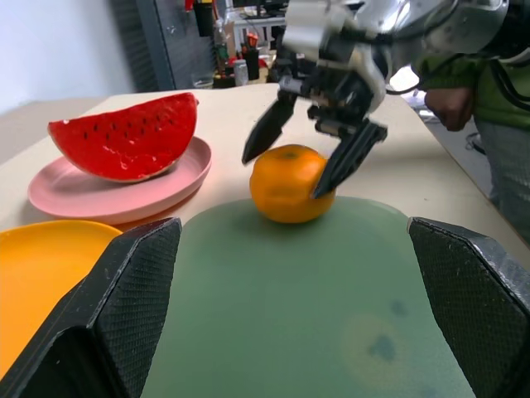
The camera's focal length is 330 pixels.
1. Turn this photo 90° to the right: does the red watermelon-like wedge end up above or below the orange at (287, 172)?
above
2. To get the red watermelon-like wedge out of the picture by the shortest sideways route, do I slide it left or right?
left
